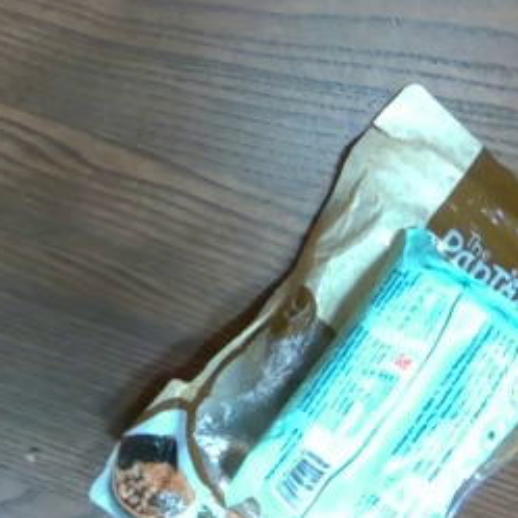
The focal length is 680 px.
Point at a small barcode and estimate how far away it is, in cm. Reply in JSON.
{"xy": [302, 479], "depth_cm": 25.5}
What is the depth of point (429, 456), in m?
0.249
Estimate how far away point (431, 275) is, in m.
0.257
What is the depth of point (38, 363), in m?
0.304
